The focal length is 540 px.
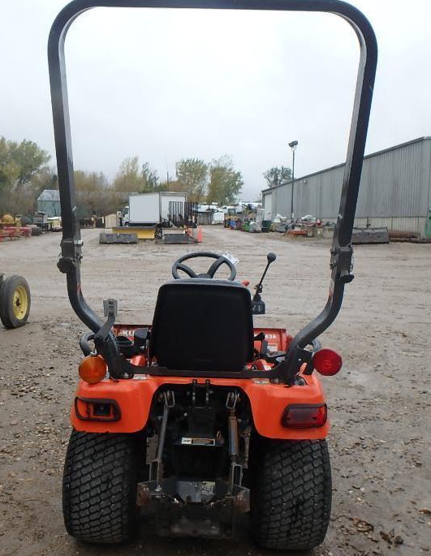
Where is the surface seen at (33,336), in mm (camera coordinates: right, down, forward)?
(-2293, 737, 6753)

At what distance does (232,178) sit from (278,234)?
115ft

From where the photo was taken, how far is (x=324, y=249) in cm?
2160

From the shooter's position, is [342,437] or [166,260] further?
[166,260]

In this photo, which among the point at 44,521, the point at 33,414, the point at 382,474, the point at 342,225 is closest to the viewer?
the point at 342,225

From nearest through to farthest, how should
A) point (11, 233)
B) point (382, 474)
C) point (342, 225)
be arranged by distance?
point (342, 225) < point (382, 474) < point (11, 233)

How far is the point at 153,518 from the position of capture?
2.81 m

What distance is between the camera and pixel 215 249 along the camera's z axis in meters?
22.2

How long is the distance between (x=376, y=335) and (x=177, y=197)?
2321 cm

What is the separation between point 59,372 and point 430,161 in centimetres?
2309

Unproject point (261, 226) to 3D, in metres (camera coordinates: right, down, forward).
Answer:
(3.40, -3.76, 39.79)

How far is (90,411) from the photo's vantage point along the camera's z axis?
2.42 meters

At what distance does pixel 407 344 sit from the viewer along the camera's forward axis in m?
6.65

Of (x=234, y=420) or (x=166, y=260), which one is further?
(x=166, y=260)

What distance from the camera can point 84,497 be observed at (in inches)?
96.7

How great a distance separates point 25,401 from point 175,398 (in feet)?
8.12

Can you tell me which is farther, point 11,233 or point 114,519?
point 11,233

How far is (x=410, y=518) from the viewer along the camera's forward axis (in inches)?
118

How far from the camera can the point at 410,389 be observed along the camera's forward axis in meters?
5.05

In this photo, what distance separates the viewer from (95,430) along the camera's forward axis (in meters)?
2.43

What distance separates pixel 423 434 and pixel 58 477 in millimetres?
2658

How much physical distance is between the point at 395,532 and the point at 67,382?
3230 mm

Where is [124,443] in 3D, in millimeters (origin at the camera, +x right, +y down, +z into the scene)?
(-432, 787, 2542)
